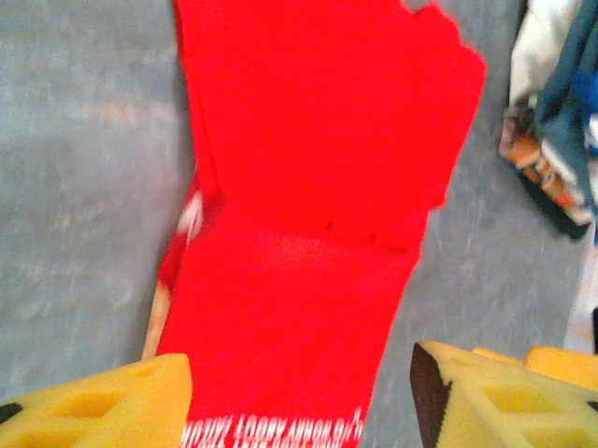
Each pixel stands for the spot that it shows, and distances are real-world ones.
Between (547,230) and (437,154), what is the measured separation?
1.033 ft

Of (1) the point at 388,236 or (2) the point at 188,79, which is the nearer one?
(2) the point at 188,79

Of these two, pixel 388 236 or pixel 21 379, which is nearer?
pixel 21 379

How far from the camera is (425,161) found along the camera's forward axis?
0.995 feet

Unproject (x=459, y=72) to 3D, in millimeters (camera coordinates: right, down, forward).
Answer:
(136, -126, 302)

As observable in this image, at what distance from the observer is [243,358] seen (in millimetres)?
228

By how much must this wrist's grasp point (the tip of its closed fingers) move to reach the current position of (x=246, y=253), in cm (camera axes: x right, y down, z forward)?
(-2.9, -1.8, 12.2)

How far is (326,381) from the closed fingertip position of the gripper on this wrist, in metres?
0.188

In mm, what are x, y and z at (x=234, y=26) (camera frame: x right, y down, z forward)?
(-34, -113, 207)

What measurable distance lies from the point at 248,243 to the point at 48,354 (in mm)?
117

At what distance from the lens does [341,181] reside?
257 mm

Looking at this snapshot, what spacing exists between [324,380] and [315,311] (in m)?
0.053

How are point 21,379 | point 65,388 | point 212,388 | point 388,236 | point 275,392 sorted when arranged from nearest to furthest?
point 65,388
point 21,379
point 212,388
point 275,392
point 388,236

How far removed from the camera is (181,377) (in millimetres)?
89

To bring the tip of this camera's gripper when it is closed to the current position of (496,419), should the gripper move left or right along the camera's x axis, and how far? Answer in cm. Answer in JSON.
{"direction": "right", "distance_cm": 3.1}

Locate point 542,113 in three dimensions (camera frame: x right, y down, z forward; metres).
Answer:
(0.235, -0.106, 0.345)

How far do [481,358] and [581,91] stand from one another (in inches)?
13.15

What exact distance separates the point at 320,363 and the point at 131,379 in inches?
7.99

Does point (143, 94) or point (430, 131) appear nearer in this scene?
point (143, 94)

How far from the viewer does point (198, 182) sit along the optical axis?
20.2 centimetres

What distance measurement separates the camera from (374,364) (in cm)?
29.0

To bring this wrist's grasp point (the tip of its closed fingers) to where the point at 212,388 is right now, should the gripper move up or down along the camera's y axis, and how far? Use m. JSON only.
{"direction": "down", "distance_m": 0.062}

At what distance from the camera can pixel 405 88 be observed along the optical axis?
28.0 centimetres

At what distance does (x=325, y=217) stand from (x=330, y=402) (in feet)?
0.443

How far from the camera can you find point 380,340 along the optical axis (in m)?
0.291

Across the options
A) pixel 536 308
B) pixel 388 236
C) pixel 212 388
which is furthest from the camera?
pixel 536 308

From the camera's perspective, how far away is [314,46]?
233 millimetres
